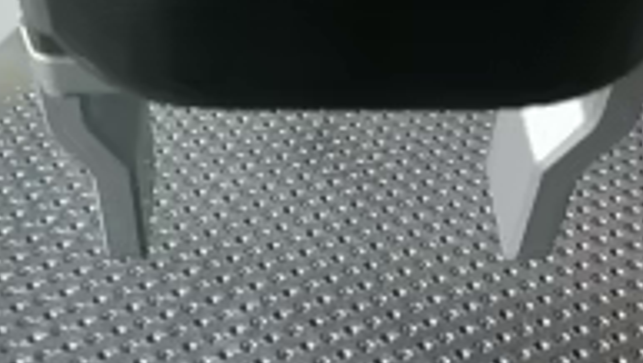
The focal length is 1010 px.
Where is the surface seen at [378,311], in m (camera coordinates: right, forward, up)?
(0.031, 0.567, -0.073)

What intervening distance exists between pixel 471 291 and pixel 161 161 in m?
0.227

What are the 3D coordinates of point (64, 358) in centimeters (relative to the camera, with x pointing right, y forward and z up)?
(-13.3, 51.6, -9.2)

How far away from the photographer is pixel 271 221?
632 millimetres

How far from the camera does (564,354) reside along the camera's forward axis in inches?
21.72

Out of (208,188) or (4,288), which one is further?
(208,188)

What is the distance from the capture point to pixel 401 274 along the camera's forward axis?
0.599 metres

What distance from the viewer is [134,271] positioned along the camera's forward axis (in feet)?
1.901

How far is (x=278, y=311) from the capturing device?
56.1cm

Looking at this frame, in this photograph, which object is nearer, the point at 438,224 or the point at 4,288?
the point at 4,288

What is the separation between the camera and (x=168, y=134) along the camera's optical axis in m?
0.709

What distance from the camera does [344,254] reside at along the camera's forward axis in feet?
2.001

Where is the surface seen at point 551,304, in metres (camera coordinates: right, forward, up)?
(0.130, 0.585, -0.070)

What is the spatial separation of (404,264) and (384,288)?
0.026 metres

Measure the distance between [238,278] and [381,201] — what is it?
0.124m

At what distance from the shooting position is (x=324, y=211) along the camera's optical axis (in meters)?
0.646

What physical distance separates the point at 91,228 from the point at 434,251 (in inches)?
8.24

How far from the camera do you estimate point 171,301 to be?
0.560 meters

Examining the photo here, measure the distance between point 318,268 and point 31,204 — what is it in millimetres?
186

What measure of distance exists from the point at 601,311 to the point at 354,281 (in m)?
0.139
